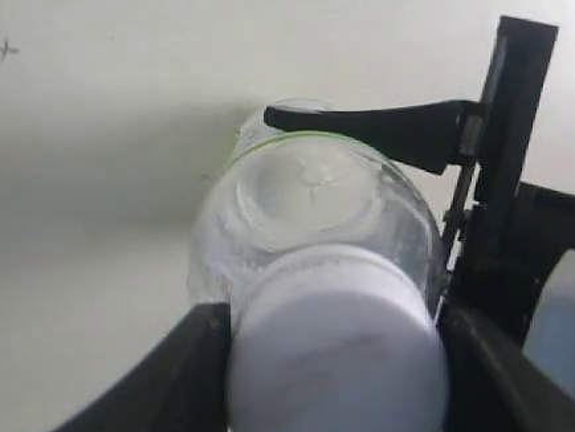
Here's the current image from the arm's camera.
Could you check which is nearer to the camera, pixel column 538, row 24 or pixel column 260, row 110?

pixel column 538, row 24

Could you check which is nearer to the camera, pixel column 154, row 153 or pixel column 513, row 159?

pixel column 513, row 159

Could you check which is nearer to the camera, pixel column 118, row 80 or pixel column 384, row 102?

pixel column 118, row 80

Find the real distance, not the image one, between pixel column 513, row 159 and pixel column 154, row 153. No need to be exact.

17 centimeters

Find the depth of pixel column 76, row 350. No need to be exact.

32 centimeters

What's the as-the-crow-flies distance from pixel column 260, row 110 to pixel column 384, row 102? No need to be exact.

7 centimeters

